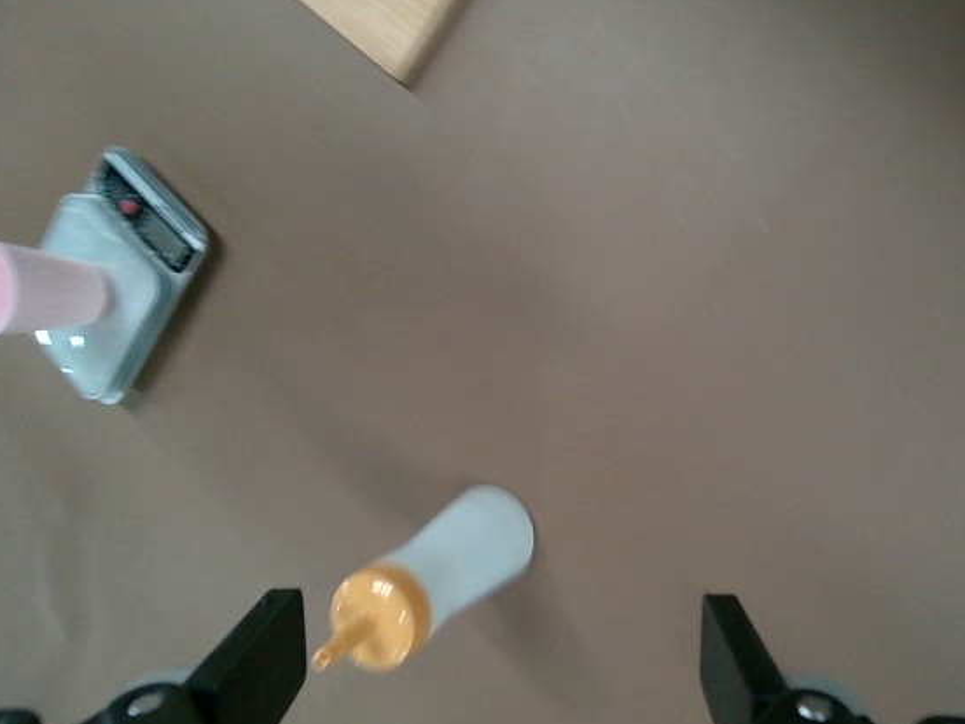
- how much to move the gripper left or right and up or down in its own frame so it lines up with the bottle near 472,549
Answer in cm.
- 3.9 centimetres left and 9.4 centimetres down
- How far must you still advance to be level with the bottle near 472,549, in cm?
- 26.6 centimetres
